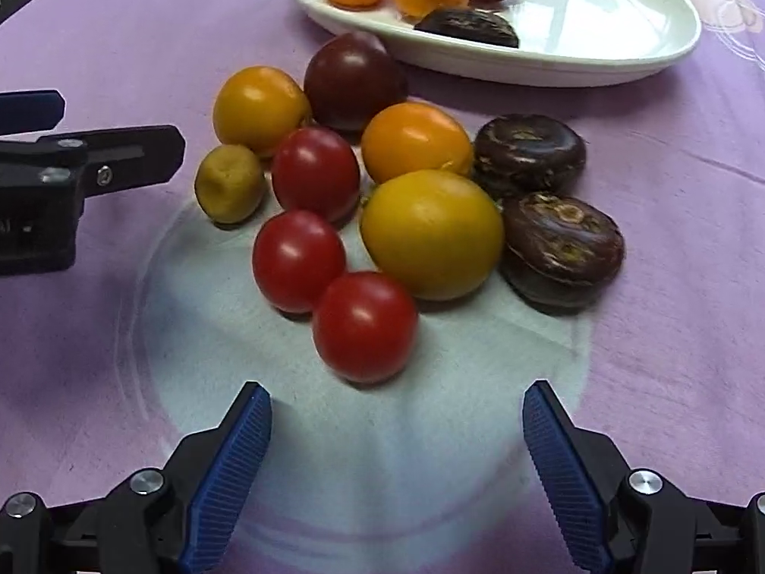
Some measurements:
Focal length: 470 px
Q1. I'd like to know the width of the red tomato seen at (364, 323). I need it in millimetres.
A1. 26 millimetres

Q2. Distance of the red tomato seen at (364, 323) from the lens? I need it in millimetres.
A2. 113 millimetres

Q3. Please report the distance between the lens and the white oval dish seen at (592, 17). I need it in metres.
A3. 0.241 metres

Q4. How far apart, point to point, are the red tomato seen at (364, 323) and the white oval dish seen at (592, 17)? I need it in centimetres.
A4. 24.7 centimetres

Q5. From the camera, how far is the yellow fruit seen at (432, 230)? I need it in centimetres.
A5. 12.3 centimetres

